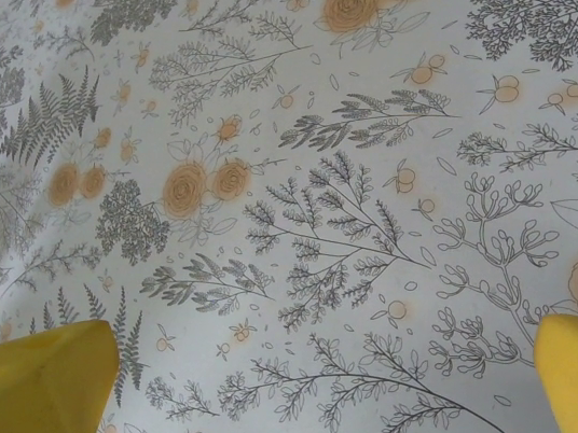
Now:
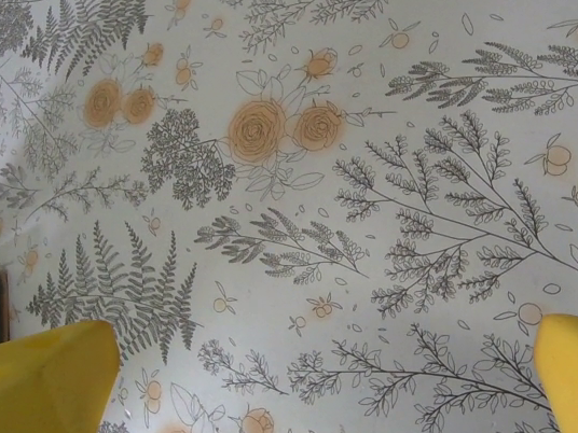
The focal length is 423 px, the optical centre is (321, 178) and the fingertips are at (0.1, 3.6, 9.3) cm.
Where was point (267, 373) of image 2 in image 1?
[202, 398]
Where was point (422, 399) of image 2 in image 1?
[322, 398]
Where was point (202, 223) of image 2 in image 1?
[145, 275]
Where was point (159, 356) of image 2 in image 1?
[114, 400]
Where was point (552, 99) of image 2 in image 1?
[398, 132]
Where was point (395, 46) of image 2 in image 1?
[283, 107]
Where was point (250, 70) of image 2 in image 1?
[177, 141]
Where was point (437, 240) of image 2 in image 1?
[324, 260]
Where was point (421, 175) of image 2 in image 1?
[308, 207]
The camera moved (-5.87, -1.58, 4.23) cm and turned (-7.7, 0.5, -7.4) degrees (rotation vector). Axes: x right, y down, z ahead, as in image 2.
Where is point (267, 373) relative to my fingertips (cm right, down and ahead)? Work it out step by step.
In image 1: (202, 398)
Lens distortion: small
Without the rotation = (202, 398) rotated by (7.7, -0.5, 7.4) degrees = (182, 315)
Parallax in x = 182 - 267 = -85 px
Pixels from centre = 182 - 321 = -139 px
Depth = (focal length × move right - pixels from centre × move ahead) / parallax = (423 × (-5.87) - (-139) × 4.23) / (-85) = (-2483.01 - (-587.97)) / (-85) = -1895.04 / (-85) = 22.3 cm
Right of the camera = (x - centre x) × depth / focal length = (267 - 321) × 22.3 / 423 = -2.8 cm
Down from the camera = (y - centre y) × depth / focal length = (373 - 178) × 22.3 / 423 = 10.3 cm
Offset = (right, down, depth) - fingertips = (-2.8, 10.3, 22.3) - (0.1, 3.6, 9.3) = (-2.9, 6.7, 13.0) cm
Between the fingers? no
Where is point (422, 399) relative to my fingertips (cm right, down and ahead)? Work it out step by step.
In image 1: (322, 398)
Lens distortion: small
Without the rotation = (322, 398) rotated by (7.7, -0.5, 7.4) degrees = (295, 329)
Parallax in x = 295 - 422 = -127 px
Pixels from centre = 295 - 321 = -26 px
Depth = (focal length × move right - pixels from centre × move ahead) / parallax = (423 × (-5.87) - (-26) × 4.23) / (-127) = (-2483.01 - (-109.98)) / (-127) = -2373.03 / (-127) = 18.7 cm
Right of the camera = (x - centre x) × depth / focal length = (422 - 321) × 18.7 / 423 = 4.5 cm
Down from the camera = (y - centre y) × depth / focal length = (399 - 178) × 18.7 / 423 = 9.8 cm
Offset = (right, down, depth) - fingertips = (4.5, 9.8, 18.7) - (0.1, 3.6, 9.3) = (4.4, 6.2, 9.4) cm
Between the fingers? no
